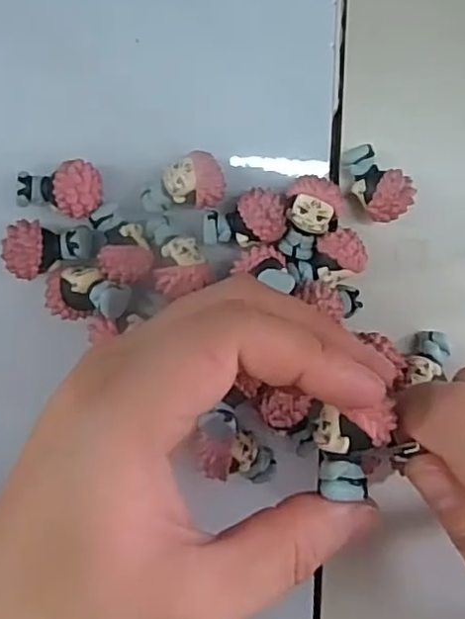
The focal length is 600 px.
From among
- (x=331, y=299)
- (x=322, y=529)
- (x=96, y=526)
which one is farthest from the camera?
(x=331, y=299)

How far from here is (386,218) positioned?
208 mm

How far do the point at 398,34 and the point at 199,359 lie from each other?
0.154 m

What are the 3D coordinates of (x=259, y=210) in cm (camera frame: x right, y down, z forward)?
(0.9, -3.4, 20.2)

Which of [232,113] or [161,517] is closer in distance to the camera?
[161,517]

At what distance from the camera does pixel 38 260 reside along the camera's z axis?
0.205m

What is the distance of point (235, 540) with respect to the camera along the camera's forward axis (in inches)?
5.89

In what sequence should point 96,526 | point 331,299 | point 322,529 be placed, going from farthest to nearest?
point 331,299 → point 322,529 → point 96,526

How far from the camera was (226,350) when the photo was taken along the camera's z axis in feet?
0.440

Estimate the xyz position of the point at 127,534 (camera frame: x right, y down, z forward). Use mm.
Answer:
(-22, 45, 136)

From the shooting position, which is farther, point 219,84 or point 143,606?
point 219,84

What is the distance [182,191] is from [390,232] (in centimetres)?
7.9

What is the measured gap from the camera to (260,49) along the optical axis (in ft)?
0.696

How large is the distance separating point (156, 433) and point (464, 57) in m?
0.179

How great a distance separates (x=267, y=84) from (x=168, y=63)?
3.8 centimetres

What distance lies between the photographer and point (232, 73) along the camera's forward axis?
0.214 meters

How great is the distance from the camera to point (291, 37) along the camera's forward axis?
0.212 meters

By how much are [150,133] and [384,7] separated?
0.101m

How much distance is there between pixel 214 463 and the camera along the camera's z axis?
0.704ft

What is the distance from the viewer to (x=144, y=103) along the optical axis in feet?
0.708

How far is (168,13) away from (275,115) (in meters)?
0.055

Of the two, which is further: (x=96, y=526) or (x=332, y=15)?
(x=332, y=15)

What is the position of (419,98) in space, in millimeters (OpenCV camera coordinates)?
(71, -79, 216)
